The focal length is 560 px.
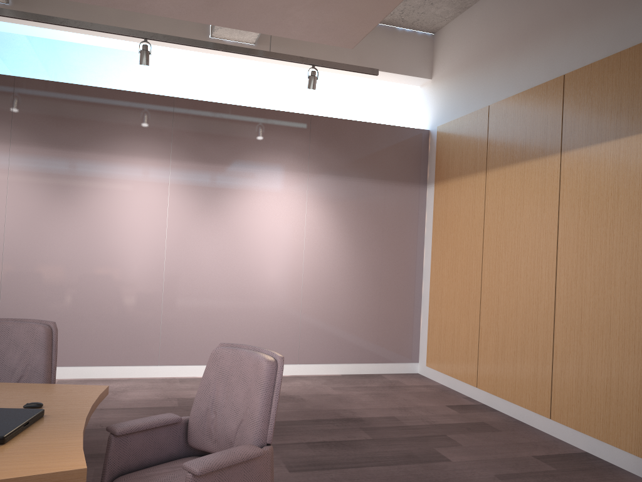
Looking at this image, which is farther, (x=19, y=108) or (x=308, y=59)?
(x=19, y=108)

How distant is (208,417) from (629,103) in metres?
3.64

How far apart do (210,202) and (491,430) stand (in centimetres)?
366

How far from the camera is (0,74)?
5552 millimetres

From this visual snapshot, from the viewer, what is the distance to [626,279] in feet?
13.1

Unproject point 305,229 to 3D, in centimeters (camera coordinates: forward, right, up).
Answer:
(648, -19, 14)

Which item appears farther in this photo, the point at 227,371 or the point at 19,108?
the point at 19,108

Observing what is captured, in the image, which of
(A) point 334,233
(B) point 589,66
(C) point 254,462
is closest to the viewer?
(C) point 254,462

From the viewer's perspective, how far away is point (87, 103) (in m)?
5.79

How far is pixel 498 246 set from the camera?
5.47m

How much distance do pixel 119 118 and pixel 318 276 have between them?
2.79 meters

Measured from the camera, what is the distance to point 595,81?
438cm

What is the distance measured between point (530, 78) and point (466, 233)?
171 cm

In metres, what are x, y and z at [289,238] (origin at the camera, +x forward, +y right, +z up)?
(6.43, -0.37, 0.03)

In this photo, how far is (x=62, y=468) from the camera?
5.25 ft

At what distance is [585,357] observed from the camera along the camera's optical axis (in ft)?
14.2

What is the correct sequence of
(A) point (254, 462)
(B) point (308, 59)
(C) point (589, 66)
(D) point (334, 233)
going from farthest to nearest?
(D) point (334, 233)
(B) point (308, 59)
(C) point (589, 66)
(A) point (254, 462)

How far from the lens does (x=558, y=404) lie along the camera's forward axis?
4569mm

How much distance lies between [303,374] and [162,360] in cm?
161

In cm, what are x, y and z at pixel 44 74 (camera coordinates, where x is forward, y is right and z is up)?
(597, -297, 179)

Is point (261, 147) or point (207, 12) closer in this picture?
point (207, 12)

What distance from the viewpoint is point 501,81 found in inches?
220

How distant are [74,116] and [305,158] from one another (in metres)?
2.50
